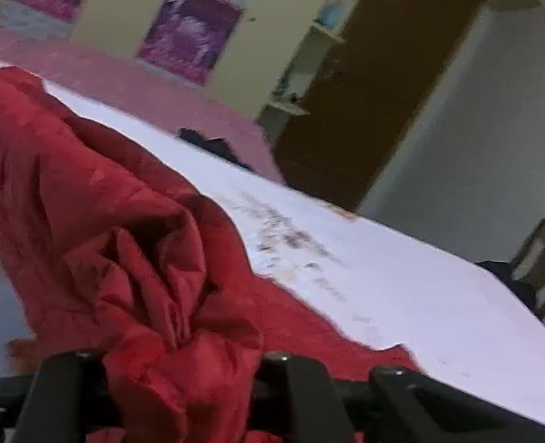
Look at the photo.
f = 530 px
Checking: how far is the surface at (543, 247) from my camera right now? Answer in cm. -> 253 cm
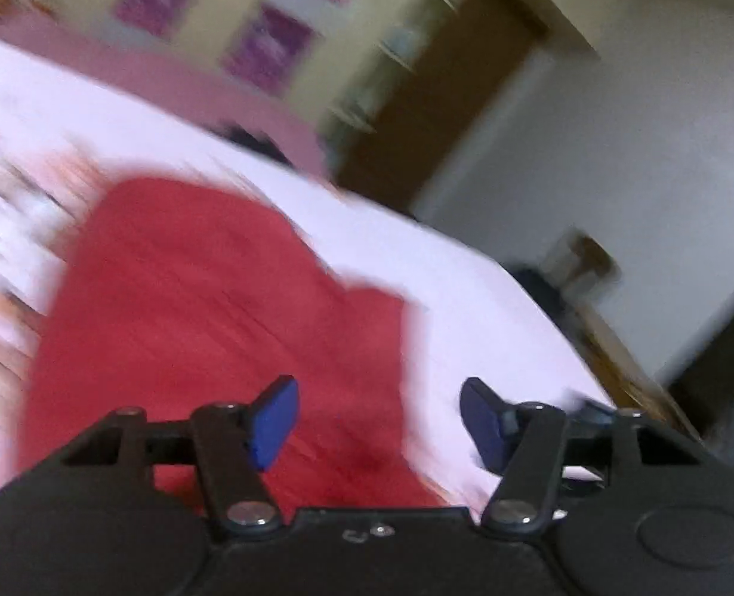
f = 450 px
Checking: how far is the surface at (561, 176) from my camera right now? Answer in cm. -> 269 cm
